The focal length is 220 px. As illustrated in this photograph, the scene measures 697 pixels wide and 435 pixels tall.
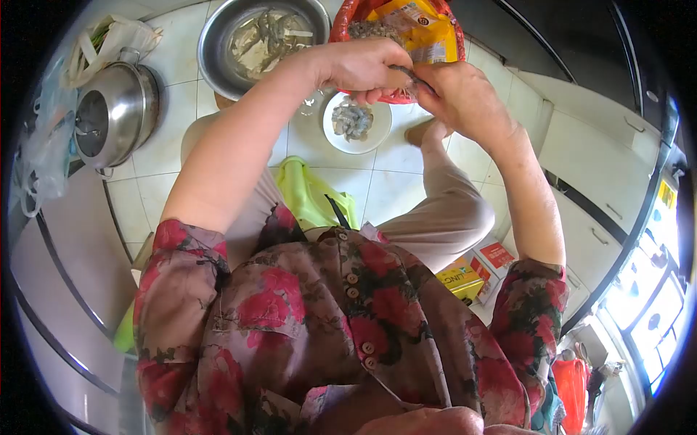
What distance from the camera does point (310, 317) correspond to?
21.2 centimetres

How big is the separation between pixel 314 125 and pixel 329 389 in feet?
2.21

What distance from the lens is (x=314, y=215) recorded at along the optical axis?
20.86 inches

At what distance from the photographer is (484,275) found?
952 millimetres

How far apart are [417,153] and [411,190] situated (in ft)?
0.52

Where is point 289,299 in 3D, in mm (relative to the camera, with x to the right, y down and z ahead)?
(-60, 71, 202)

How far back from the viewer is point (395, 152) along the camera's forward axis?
0.74m

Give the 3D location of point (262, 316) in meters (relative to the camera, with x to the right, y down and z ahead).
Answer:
(-0.075, 0.076, 0.167)

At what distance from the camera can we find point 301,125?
63.7 cm

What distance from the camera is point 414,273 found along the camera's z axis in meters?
0.27

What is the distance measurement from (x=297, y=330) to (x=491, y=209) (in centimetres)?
46.0

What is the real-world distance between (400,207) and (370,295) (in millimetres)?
695

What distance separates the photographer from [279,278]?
0.708ft

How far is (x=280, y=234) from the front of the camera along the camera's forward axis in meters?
0.34

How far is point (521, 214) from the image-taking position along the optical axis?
0.673ft

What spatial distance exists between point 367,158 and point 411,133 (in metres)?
0.18

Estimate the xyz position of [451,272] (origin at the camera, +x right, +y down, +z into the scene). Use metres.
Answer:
(0.395, 0.184, 0.805)

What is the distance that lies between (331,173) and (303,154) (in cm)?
11.7
